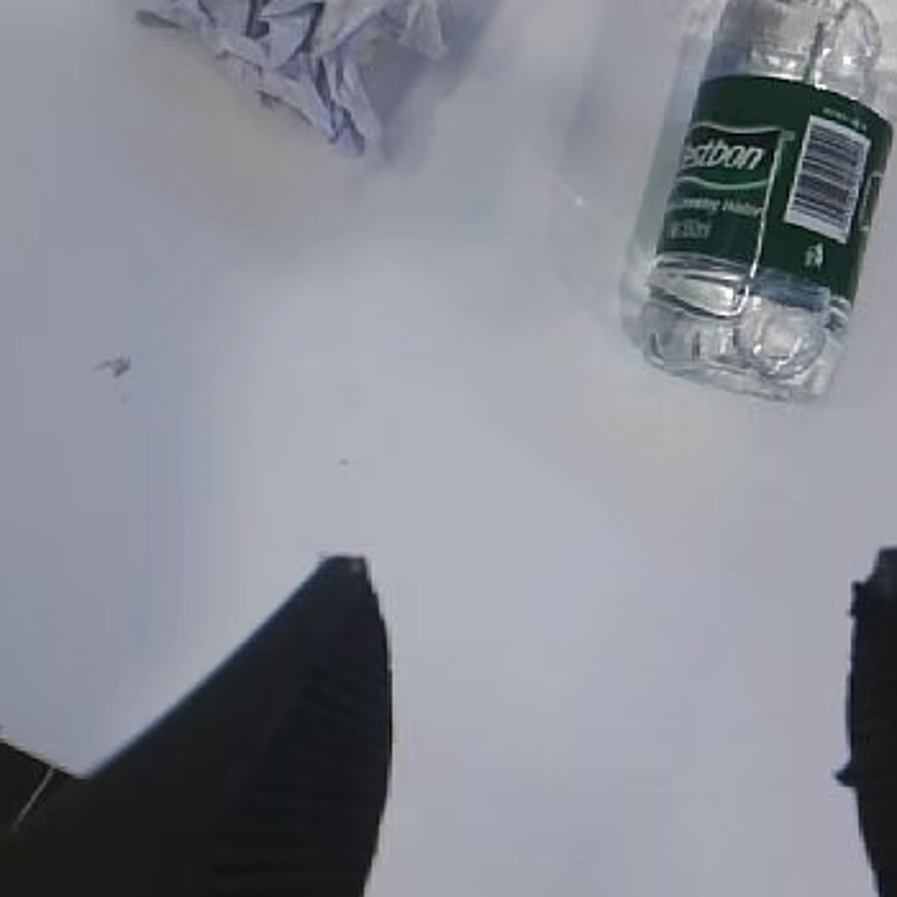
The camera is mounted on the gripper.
What is the depth value of the bottle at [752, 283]? Use centimetres. No need to be exact.
Answer: 34cm
How far sideways must you move the gripper to be aligned with the bottle? Use centimetres. No need to be exact.
Answer: Right 4cm
